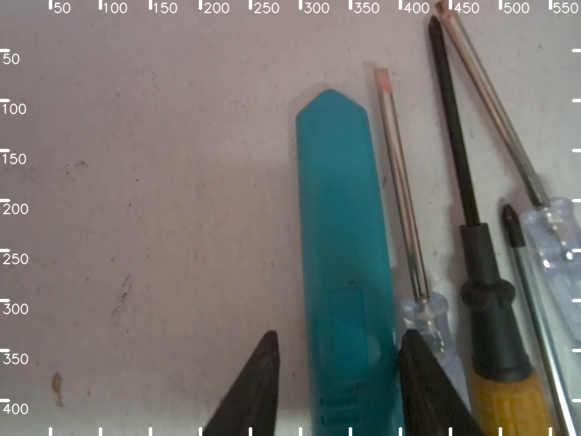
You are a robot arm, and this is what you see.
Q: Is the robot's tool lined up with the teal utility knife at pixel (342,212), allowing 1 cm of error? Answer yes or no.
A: No
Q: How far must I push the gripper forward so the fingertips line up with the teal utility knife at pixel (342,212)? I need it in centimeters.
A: The remaining forward travel before the fingers are even with the teal utility knife at pixel (342,212) is 2.2 cm.
